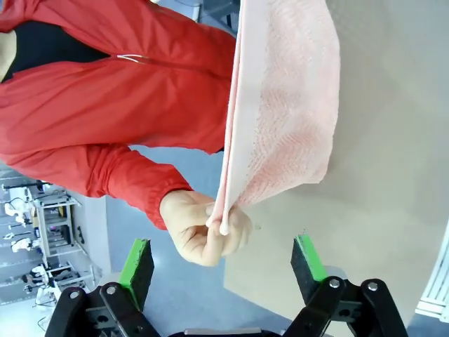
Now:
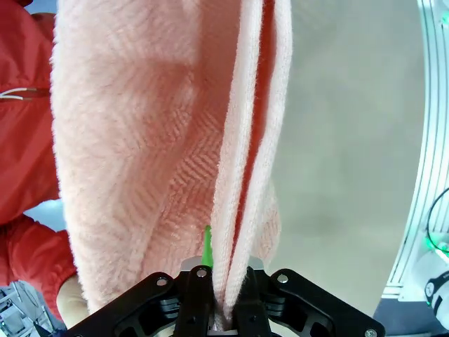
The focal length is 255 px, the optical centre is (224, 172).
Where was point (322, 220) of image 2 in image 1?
[370, 219]
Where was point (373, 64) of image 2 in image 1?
[416, 81]
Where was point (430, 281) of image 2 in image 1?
out of view
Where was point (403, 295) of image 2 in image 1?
[445, 315]
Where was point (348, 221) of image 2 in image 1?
[392, 222]
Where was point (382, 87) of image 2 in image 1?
[425, 101]
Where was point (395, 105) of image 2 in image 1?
[436, 117]
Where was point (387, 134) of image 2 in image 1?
[429, 144]
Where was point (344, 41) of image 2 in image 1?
[392, 61]
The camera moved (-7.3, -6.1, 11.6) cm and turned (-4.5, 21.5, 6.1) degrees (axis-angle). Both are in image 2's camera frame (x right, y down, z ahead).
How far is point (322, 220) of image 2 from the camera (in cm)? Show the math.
In image 1: (370, 219)
Lens distortion: too large to triangulate
Estimated depth ~ 49.9 cm
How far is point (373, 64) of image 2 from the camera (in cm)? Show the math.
In image 1: (416, 81)
Lens distortion: too large to triangulate
Estimated depth ~ 40.8 cm
